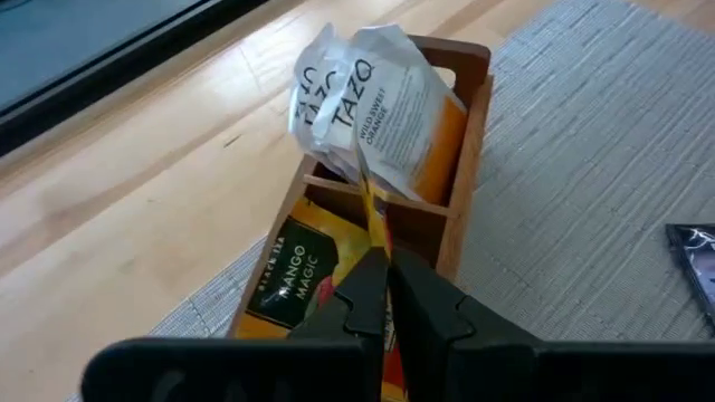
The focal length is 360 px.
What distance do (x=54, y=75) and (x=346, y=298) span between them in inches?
12.75

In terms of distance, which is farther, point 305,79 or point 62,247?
point 62,247

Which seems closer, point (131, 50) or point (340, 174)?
point (340, 174)

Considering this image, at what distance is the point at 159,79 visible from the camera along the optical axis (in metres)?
0.282

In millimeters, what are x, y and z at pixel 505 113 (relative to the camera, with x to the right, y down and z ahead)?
(94, -59, 233)

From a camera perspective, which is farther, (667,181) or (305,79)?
(667,181)

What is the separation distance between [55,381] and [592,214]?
0.298 metres

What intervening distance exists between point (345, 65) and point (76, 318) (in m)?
0.201

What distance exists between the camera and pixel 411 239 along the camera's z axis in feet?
0.544

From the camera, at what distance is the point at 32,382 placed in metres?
0.187

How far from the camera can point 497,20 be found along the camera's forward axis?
27.6 cm

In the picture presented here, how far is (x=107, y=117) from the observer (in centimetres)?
26.9

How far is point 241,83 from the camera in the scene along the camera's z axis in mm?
271

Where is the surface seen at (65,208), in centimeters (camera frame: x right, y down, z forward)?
(-19.4, 0.3, 23.5)

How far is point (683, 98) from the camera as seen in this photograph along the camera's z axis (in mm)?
226

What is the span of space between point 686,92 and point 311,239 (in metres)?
0.256

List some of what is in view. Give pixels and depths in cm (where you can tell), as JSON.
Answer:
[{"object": "yellow-red sachet", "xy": [374, 223]}, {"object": "brown wooden tray", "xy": [469, 145], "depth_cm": 16.7}]

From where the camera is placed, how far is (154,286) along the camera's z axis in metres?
0.204
